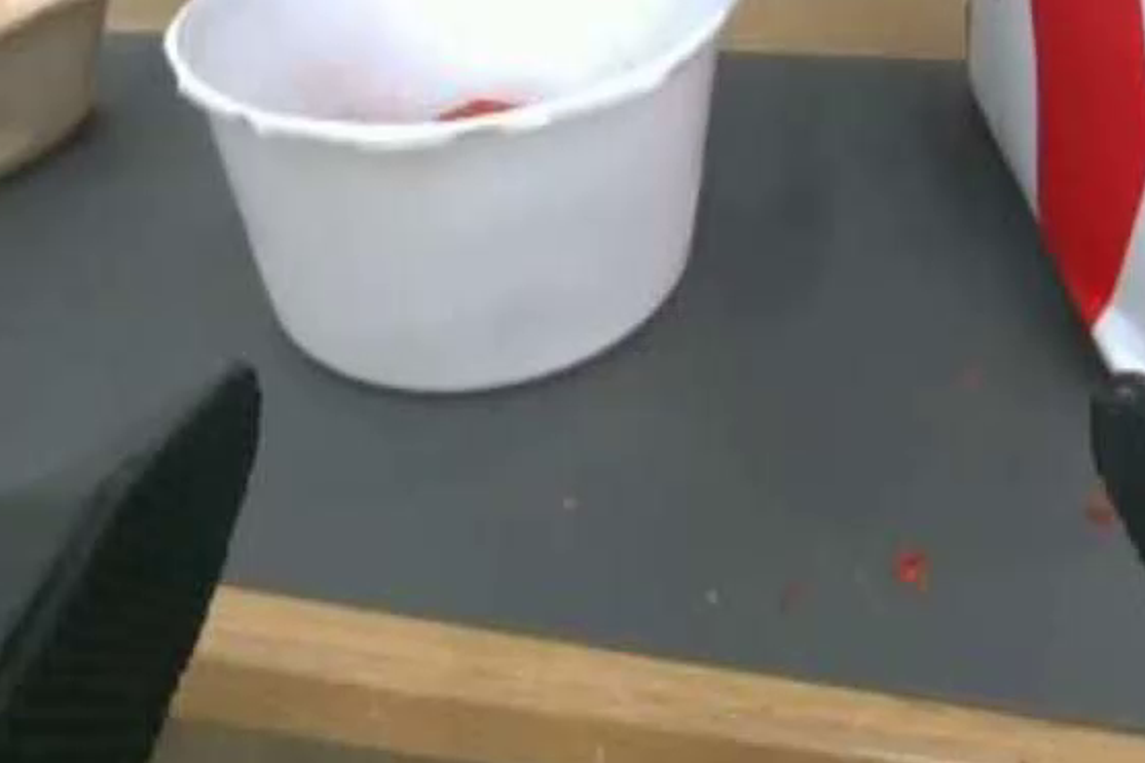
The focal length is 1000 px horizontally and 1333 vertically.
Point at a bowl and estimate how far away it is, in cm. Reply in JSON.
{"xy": [508, 136], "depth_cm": 31.9}
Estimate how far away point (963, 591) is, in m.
0.30
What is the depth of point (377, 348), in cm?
37.6
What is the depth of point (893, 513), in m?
0.33
